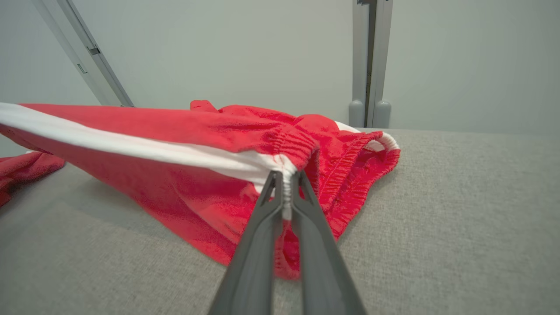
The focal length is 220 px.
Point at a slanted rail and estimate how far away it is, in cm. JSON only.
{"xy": [83, 52], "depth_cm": 82.0}
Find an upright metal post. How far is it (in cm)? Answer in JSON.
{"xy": [380, 57], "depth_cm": 50.9}
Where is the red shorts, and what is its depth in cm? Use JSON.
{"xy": [175, 175], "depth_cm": 15.6}
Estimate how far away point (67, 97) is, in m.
0.75
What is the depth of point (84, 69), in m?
0.81
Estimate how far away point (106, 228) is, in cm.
20.6
